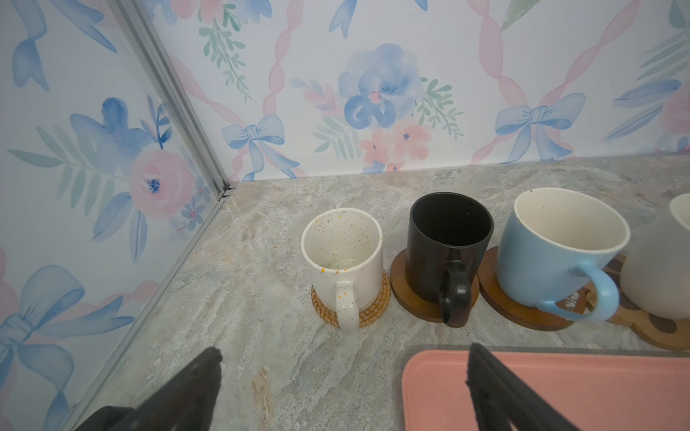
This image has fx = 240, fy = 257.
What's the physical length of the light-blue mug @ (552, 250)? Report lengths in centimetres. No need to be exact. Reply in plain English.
I'd put the light-blue mug @ (552, 250) at 12 cm.

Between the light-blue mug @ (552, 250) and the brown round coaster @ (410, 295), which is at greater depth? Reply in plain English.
Probably the brown round coaster.

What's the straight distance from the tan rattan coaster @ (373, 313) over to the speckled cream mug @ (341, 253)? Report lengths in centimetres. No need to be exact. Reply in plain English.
~8 cm

